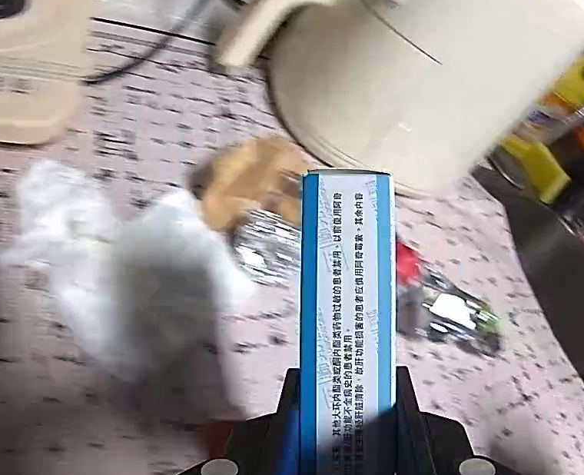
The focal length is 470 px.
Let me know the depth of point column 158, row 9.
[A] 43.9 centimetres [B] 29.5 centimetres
A

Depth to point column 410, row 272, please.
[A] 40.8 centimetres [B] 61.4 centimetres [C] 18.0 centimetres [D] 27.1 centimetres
D

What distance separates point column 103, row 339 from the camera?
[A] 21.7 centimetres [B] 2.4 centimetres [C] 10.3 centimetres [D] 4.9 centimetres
A

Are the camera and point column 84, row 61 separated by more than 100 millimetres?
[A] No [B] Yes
B

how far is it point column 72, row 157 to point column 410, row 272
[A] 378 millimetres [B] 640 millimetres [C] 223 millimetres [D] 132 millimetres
C

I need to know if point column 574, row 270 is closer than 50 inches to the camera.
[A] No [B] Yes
B

